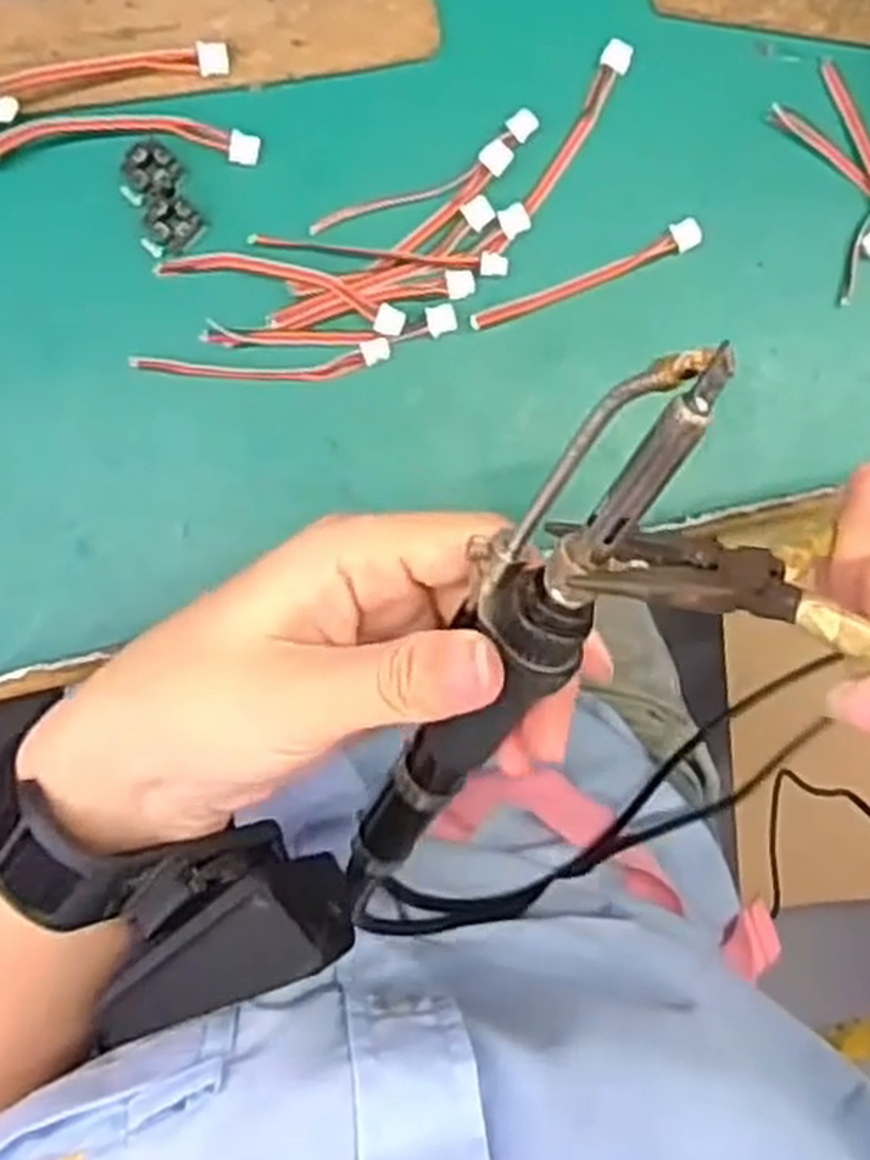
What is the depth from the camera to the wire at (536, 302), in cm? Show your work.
Opposite edges: (469, 327), (701, 229)
True span across the line of sight ~ 7.8 cm
Span in the image = sqrt((701 - 469)**2 + (327 - 229)**2) = 252 px
Focal length ~ 1090 px
Depth = focal length * true span / span in the image = 1090 * 7.8 / 252 = 33.7 cm
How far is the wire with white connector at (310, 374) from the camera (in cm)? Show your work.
Opposite edges: (132, 368), (391, 347)
True span across the line of sight ~ 7.8 cm
Span in the image = sqrt((391 - 132)**2 + (368 - 347)**2) = 260 px
Depth = focal length * true span / span in the image = 1090 * 7.8 / 260 = 32.7 cm
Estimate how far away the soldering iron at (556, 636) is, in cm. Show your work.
Opposite edges: (671, 357), (395, 868)
True span across the line of sight ~ 13.1 cm
Span in the image = sqrt((671 - 395)**2 + (868 - 357)**2) = 581 px
Depth = focal length * true span / span in the image = 1090 * 13.1 / 581 = 24.6 cm
